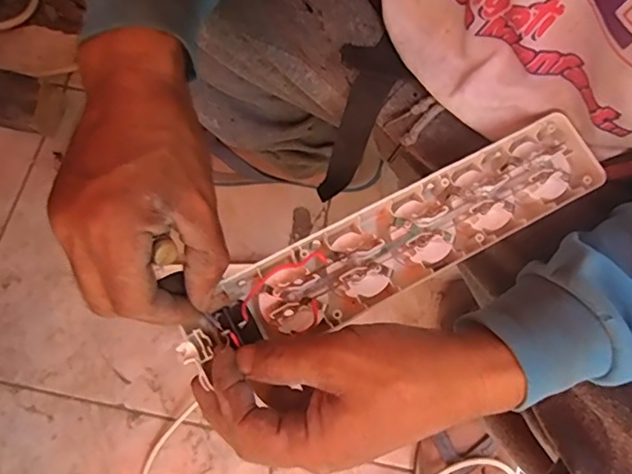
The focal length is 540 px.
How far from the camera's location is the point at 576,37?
30.2 centimetres

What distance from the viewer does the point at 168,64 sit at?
0.264 meters

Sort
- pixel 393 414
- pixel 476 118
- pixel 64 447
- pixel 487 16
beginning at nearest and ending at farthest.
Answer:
1. pixel 393 414
2. pixel 487 16
3. pixel 476 118
4. pixel 64 447

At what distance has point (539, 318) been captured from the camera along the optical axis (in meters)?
0.265

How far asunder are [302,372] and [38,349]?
513 millimetres

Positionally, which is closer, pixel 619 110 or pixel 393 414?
pixel 393 414

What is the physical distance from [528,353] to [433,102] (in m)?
0.196

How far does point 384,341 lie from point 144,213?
12.4cm

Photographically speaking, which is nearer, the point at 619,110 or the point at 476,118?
the point at 619,110

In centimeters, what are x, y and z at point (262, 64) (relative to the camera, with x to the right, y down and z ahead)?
(-4.5, -14.4, 45.1)

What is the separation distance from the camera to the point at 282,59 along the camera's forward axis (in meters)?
0.425

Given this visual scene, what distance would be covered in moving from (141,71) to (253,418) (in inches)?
6.96

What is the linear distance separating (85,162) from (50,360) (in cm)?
48.9

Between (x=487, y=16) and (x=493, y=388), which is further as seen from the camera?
(x=487, y=16)

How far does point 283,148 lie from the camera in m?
0.608

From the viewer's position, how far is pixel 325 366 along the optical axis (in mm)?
254

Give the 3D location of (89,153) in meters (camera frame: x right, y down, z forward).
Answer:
(-0.103, -0.038, 0.246)

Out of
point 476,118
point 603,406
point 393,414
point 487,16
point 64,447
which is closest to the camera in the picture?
point 393,414

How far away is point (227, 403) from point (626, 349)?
19.7 cm

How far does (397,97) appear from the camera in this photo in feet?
1.285

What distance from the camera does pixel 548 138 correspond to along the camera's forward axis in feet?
1.167

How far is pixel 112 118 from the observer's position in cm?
25.3

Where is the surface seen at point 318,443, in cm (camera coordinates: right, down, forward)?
(0.1, 9.5, 24.8)
